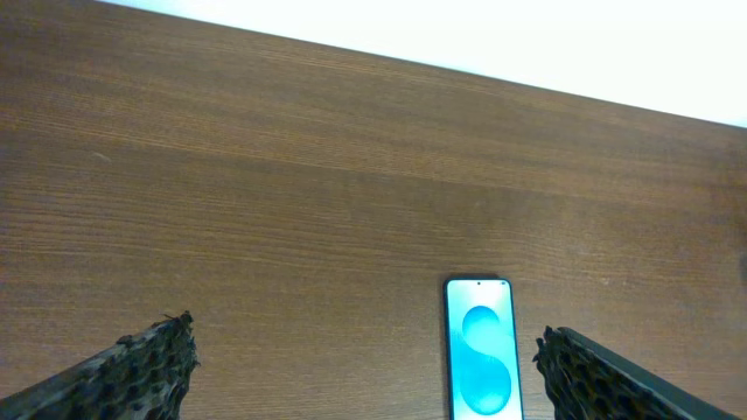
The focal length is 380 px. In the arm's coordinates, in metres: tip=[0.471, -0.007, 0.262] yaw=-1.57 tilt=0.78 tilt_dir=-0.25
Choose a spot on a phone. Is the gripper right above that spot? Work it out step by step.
Phone: pixel (479, 296)
Going straight down, the gripper lands at: (302, 330)
Offset right in the image: about 0.178 m
Offset up in the image: about 0.034 m
Image right, in the arm's axes = (cos(yaw), sin(yaw)) = (cos(-1.57), sin(-1.57)) = (0.001, -1.000)
Image up, in the arm's axes = (-sin(yaw), cos(yaw)) = (1.000, 0.001)
Move = offset right * image right + offset up * image up = 0.178 * (0.001, -1.000) + 0.034 * (1.000, 0.001) = (0.034, -0.178) m
Target = tip + move = (0.471, -0.007) + (0.034, -0.178) = (0.505, -0.185) m
Length of the move = sqrt(0.034^2 + (-0.178)^2) = 0.181 m
Lined up (within 0.02 m)? 0.181 >= 0.02, so no
